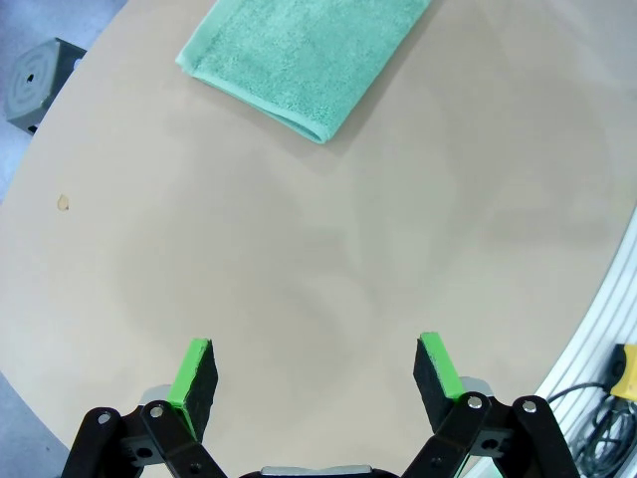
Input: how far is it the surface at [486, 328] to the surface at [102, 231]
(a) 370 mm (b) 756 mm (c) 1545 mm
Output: a
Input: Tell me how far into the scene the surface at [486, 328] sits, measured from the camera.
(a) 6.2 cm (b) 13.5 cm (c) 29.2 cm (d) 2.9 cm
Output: c
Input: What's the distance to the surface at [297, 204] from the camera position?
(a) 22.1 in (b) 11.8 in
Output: b
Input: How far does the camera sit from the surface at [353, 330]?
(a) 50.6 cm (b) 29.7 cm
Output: b
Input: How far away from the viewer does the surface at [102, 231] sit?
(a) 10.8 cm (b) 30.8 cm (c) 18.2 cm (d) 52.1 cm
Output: b
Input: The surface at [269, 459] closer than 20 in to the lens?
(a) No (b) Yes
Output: b
